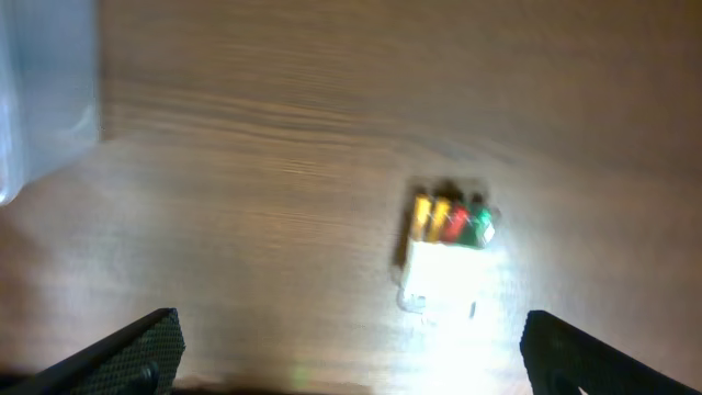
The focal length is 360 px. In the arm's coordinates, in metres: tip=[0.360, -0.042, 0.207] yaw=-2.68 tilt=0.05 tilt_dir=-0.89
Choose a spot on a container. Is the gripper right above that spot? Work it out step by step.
Container: at (49, 114)
Where the gripper would land: (352, 142)
Offset right in the picture: about -0.255 m
Offset up in the picture: about 0.020 m
Picture right, in the arm's axes = (cos(yaw), sin(yaw)) = (cos(-2.68), sin(-2.68)) = (-0.895, -0.445)
Picture up, in the arm's axes = (-sin(yaw), cos(yaw)) = (0.445, -0.895)
Move = offset right * picture right + offset up * picture up = -0.255 * (-0.895, -0.445) + 0.020 * (0.445, -0.895) = (0.237, 0.096) m
Target = tip + move = (0.360, -0.042) + (0.237, 0.096) = (0.597, 0.054) m
Length of the move = sqrt(0.237^2 + 0.096^2) = 0.256 m
Lined up (within 0.02 m)? 0.256 >= 0.02, so no
